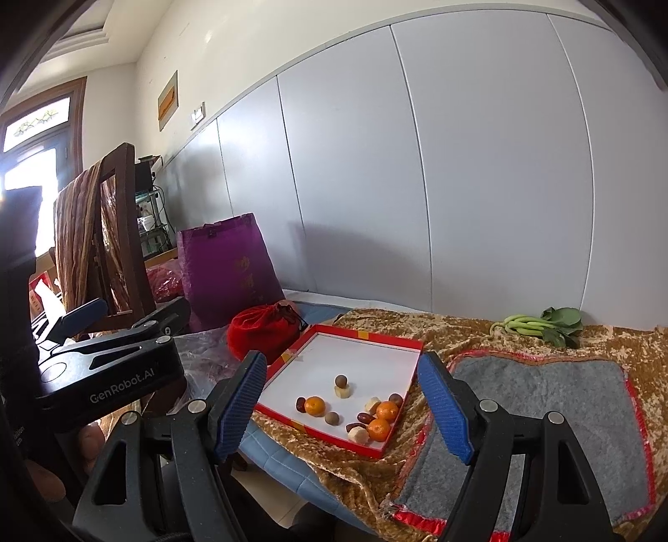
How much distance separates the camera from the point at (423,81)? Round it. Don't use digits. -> sixteen inches
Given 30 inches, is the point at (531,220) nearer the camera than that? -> yes
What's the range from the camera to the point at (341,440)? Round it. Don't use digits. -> thirteen inches
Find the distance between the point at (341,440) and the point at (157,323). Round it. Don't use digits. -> twelve inches
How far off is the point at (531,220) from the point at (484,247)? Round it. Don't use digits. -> five inches
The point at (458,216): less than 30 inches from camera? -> yes
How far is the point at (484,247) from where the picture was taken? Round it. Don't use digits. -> twenty inches
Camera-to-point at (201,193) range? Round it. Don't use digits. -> forty-two inches
